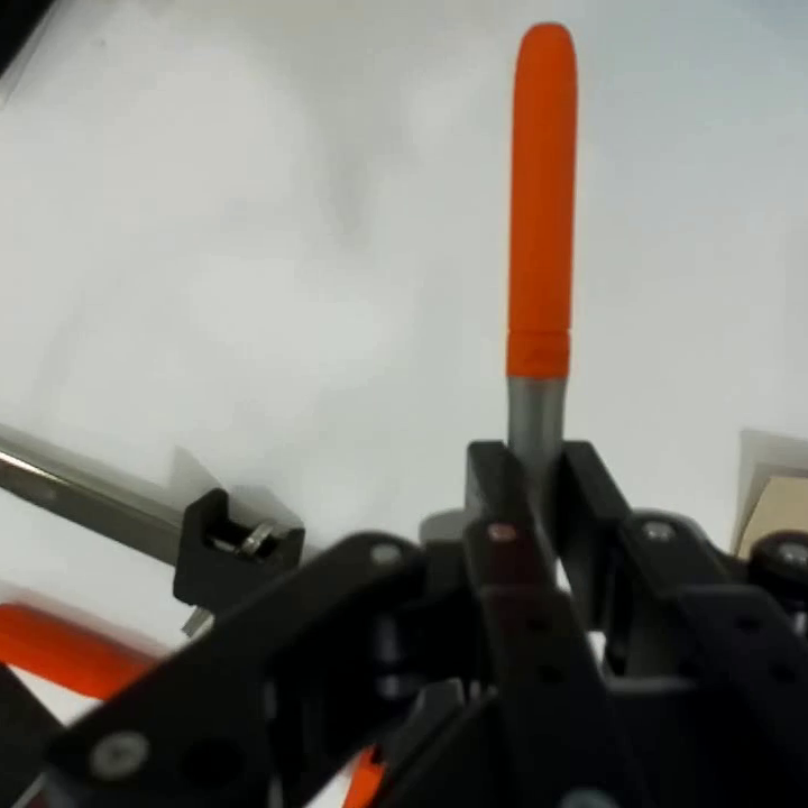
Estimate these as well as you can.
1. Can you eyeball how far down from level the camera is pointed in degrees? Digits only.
67
